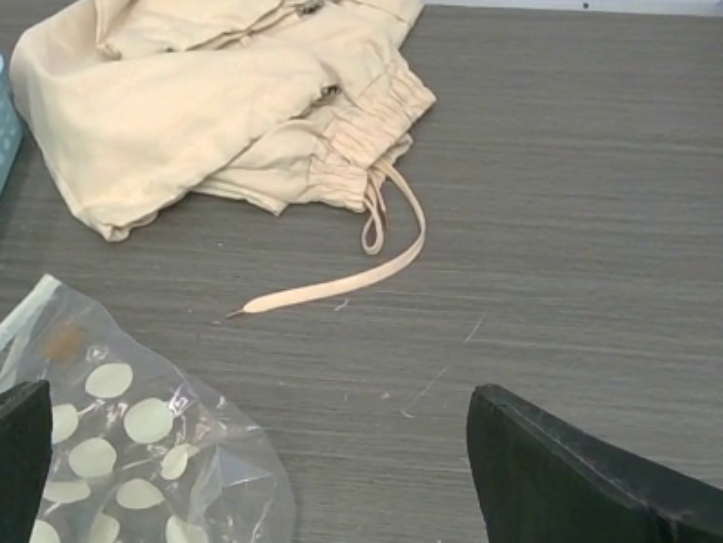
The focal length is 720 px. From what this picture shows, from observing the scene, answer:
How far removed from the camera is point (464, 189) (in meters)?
0.559

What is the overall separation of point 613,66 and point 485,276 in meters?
0.237

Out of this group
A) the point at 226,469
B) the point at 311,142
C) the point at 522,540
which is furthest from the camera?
the point at 311,142

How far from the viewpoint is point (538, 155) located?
579 millimetres

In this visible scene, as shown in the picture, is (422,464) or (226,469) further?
(422,464)

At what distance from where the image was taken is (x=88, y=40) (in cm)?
57.2

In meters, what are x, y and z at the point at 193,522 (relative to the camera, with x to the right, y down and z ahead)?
(-0.094, 0.142, 0.388)

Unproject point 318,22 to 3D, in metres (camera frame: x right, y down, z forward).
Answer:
(-0.036, -0.205, 0.600)

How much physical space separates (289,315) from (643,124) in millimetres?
323

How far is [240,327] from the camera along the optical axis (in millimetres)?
490

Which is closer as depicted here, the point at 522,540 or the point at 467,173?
the point at 522,540

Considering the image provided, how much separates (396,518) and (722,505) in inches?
14.44

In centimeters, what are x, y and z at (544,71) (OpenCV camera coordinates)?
(14.9, -16.5, 62.5)

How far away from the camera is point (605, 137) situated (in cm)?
59.1

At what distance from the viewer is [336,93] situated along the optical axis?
54.4 centimetres

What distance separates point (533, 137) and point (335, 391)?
265 millimetres

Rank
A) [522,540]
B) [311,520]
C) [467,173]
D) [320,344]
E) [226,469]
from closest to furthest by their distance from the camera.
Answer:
[522,540], [226,469], [311,520], [320,344], [467,173]

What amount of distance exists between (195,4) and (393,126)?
0.200 meters

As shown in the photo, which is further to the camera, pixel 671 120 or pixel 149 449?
pixel 671 120

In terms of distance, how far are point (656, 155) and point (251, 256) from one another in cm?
32.0

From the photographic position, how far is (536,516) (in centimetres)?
11.3

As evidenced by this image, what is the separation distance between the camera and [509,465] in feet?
0.412

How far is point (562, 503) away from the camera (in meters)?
0.104
